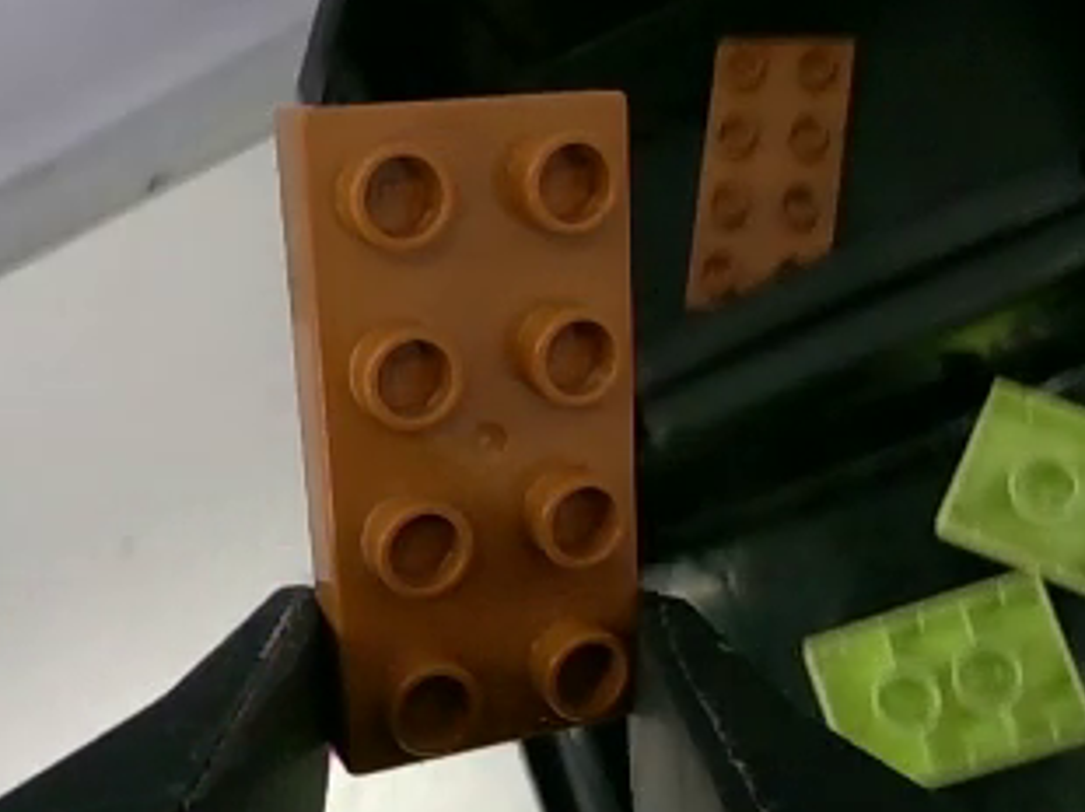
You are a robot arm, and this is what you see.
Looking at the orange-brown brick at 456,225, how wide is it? roughly 3.2 cm
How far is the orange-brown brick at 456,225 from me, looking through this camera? roughly 13.0 cm
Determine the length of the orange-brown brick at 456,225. roughly 6.2 cm
